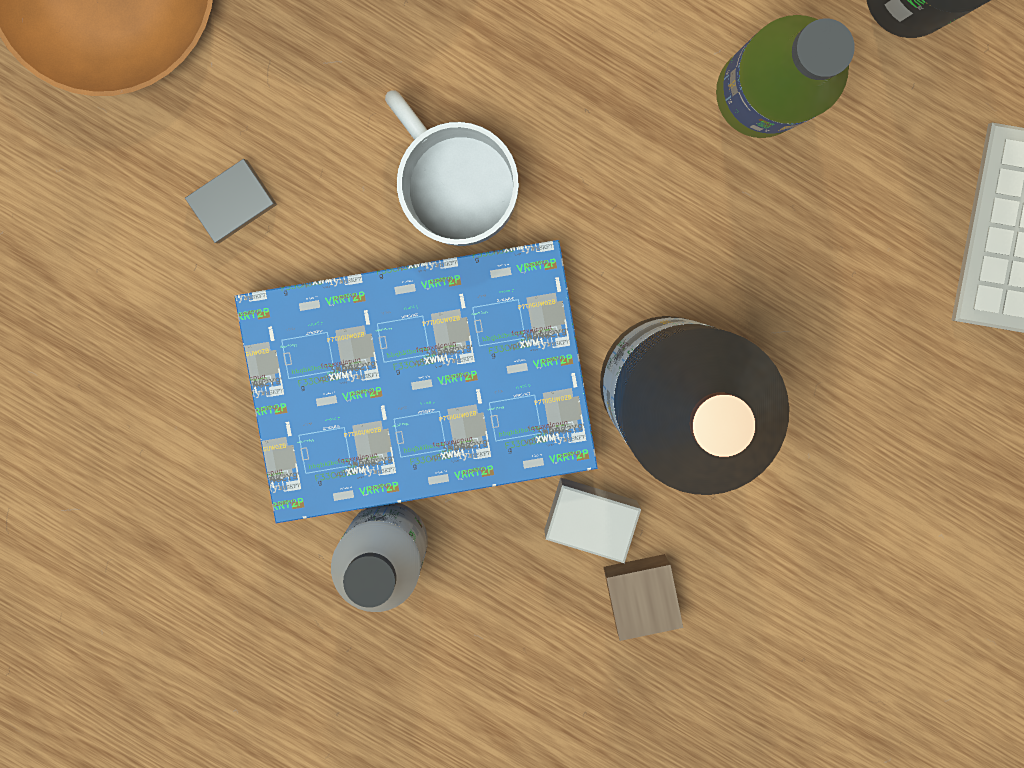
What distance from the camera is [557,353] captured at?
1088mm

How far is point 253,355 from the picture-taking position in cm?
108.7

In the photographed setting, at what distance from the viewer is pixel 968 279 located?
113.2 centimetres

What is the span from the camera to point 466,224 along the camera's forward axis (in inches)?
44.87

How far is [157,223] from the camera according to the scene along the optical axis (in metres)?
1.144

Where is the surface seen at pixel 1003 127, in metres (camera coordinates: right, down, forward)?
(0.317, -0.165, 1.126)

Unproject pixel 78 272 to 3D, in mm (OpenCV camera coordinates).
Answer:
(-285, -73, 1146)

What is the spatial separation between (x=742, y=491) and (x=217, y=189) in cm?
39.6

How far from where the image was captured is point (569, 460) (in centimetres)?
109.2

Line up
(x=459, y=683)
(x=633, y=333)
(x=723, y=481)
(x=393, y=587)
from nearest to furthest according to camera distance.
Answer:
(x=723, y=481) < (x=393, y=587) < (x=633, y=333) < (x=459, y=683)

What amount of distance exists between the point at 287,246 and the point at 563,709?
1.174ft

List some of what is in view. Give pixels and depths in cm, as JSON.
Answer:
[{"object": "mug", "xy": [454, 179], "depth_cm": 113.8}]

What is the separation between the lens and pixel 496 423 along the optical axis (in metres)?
1.090

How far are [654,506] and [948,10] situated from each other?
36.7 centimetres

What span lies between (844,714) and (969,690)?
85mm

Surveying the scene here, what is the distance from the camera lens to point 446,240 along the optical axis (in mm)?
1057

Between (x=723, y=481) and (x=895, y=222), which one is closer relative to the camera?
(x=723, y=481)
